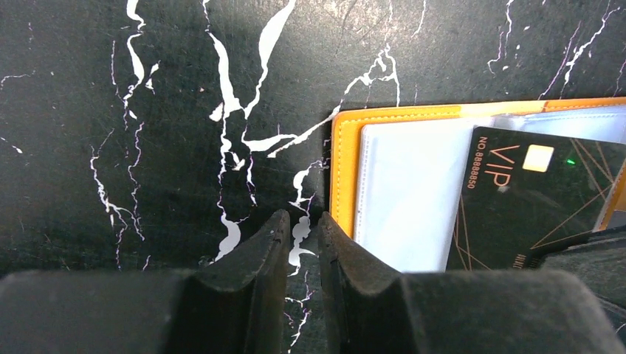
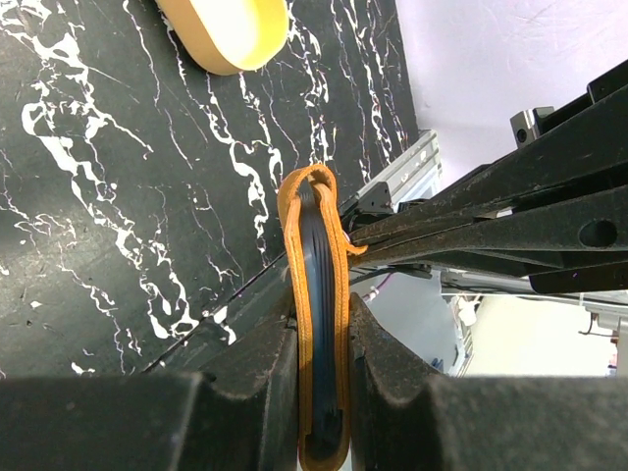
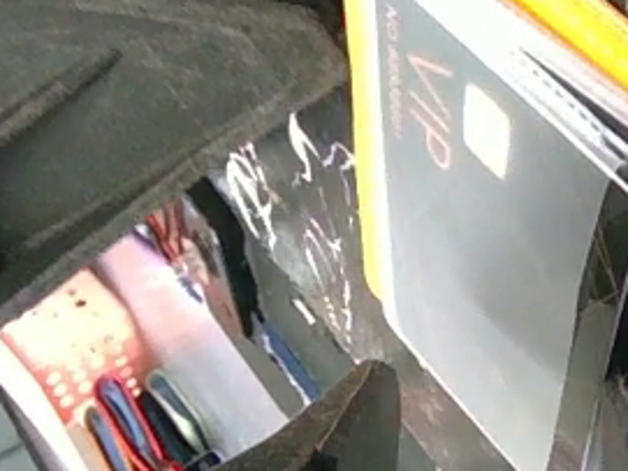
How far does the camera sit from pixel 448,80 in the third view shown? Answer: 13.4 cm
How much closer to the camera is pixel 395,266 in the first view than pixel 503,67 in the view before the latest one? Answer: 44.8 cm
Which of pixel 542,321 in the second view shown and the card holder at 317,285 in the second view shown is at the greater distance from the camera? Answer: pixel 542,321 in the second view shown
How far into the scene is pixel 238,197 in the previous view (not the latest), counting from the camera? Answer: 42.3 cm
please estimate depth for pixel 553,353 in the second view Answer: 270.6 cm
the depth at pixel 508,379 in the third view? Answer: 16.0 cm
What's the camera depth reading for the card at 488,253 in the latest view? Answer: 14.7 cm
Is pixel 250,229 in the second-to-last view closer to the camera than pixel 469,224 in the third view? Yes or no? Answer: no
